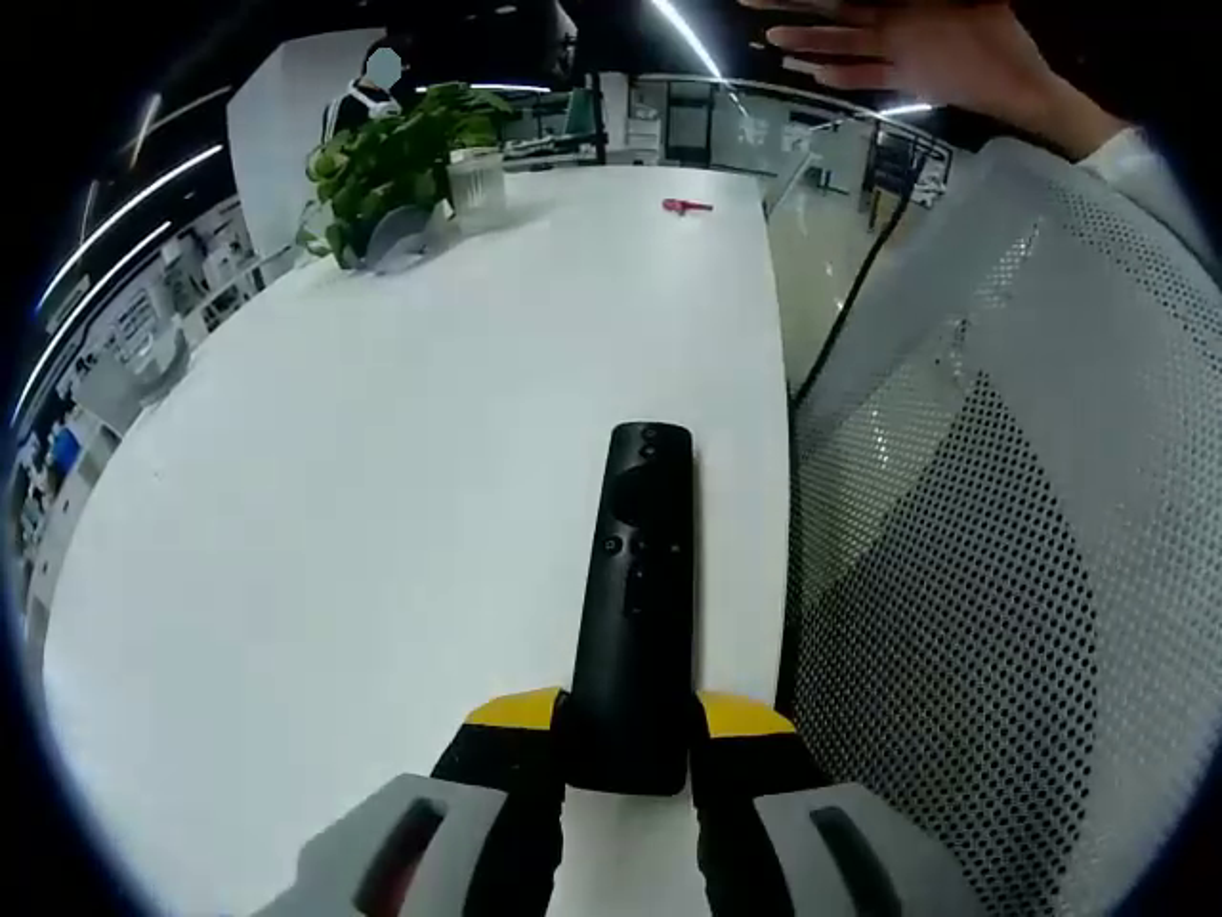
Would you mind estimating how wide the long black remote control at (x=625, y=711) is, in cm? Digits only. 3.5
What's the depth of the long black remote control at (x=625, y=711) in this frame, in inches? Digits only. 4.0
